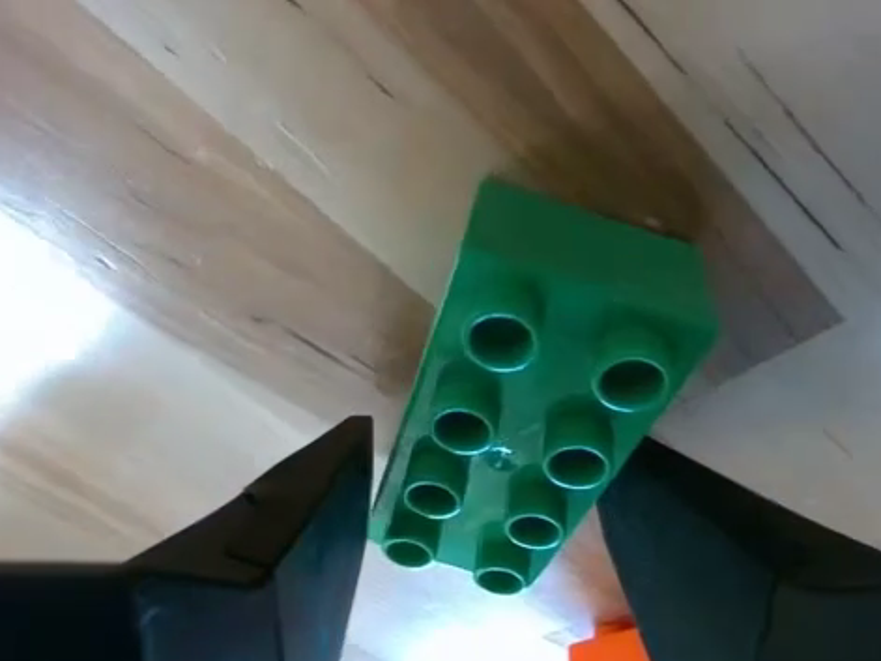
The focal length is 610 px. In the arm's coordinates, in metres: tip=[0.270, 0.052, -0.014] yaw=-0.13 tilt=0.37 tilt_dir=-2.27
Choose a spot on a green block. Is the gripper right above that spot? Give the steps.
Green block: pixel (556, 382)
Spot straight below the gripper: (494, 448)
Gap right in the image ≈ 0.009 m
Gap up in the image ≈ 0.033 m
Image right, in the arm's axes = (cos(yaw), sin(yaw)) = (cos(-0.13), sin(-0.13)) = (0.992, -0.130)
Image up, in the arm's axes = (-sin(yaw), cos(yaw)) = (0.130, 0.992)
Move = gap right × image right + gap up × image up = 0.009 × (0.992, -0.130) + 0.033 × (0.130, 0.992) = (0.013, 0.032) m
New position = tip + move = (0.270, 0.052) + (0.013, 0.032) = (0.283, 0.084) m
Length of the move = √(0.013² + 0.032²) = 0.035 m
Lined up (within 0.02 m)? 0.035 ≥ 0.02, so no
